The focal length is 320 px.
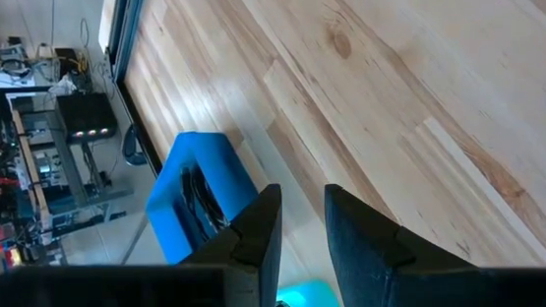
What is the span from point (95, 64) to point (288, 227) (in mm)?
4018

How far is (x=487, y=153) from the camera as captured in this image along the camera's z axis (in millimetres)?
235

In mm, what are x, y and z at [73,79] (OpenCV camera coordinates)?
(-2521, -939, 4002)

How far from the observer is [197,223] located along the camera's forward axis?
56.9 centimetres

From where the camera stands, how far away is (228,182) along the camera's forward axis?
1.431 ft

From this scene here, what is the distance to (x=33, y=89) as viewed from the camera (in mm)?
3961

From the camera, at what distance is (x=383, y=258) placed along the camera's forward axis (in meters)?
0.062

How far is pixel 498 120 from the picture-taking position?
226mm

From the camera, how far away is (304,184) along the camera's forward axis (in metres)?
0.384

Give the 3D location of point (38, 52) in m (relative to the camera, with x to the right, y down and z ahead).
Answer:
(-3.258, -1.404, 4.399)

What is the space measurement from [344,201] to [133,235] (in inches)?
163.36

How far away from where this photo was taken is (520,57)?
0.209 metres

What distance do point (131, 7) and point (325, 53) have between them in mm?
480

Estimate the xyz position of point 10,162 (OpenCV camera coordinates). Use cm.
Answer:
(-280.1, 9.9, 339.4)

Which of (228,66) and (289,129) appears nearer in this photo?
(289,129)

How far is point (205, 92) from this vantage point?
509mm

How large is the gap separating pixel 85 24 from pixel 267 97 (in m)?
4.212

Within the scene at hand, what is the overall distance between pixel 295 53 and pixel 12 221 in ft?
12.901

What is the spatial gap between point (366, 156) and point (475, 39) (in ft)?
0.441

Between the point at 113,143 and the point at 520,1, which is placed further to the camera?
the point at 113,143

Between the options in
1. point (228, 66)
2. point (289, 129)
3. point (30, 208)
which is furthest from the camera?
point (30, 208)

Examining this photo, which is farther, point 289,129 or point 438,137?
point 289,129

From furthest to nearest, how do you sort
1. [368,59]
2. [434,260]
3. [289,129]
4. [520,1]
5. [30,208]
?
[30,208] > [289,129] > [368,59] > [520,1] > [434,260]
